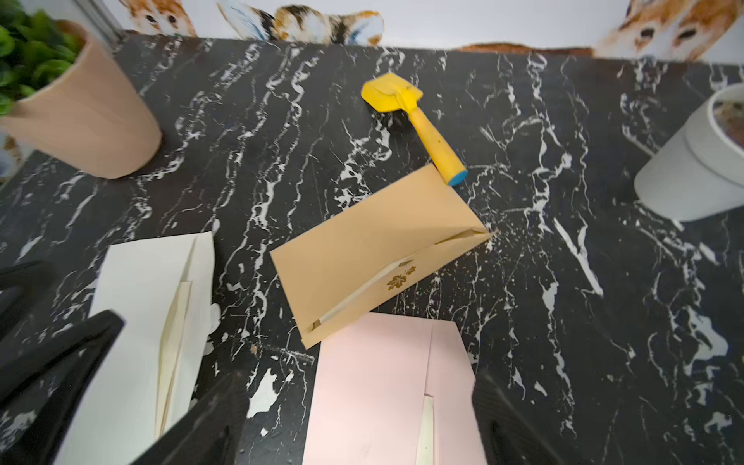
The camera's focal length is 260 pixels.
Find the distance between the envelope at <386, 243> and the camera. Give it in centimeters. Roughly 28.4 centimeters.
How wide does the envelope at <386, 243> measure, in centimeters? It measures about 10.6 centimeters.
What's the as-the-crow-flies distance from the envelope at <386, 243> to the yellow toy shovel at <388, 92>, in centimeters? My estimate is 18.8 centimeters.
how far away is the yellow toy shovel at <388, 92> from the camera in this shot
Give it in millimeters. I'd estimate 337 millimeters.
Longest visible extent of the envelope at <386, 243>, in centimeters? My estimate is 21.6 centimeters.
